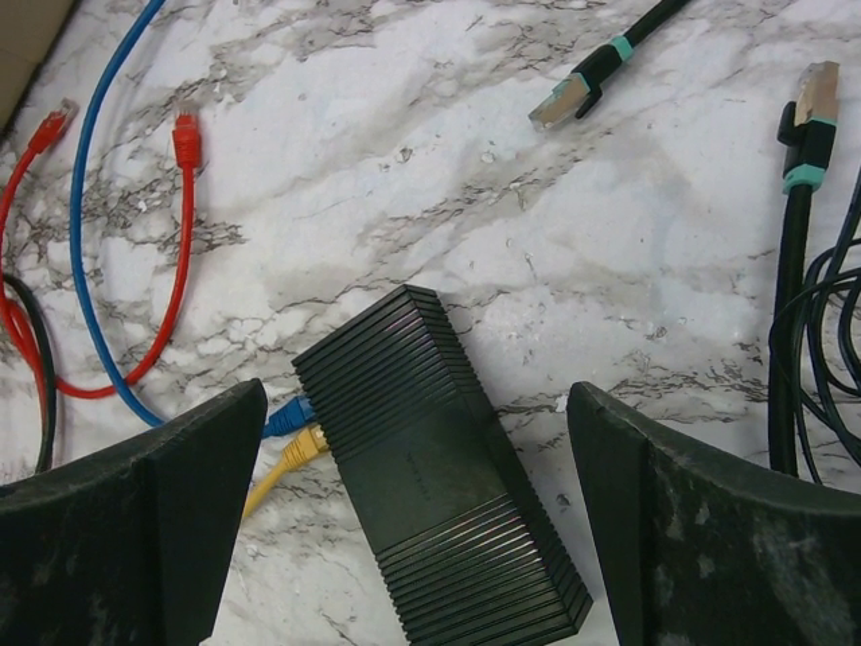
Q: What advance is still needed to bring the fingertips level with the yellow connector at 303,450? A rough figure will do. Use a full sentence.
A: The approach-axis offset between the TCP and the yellow connector at 303,450 is 3 centimetres.
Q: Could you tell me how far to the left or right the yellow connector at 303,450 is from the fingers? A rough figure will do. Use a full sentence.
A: In the left-right direction, the yellow connector at 303,450 is displaced from the claw by 5 centimetres left.
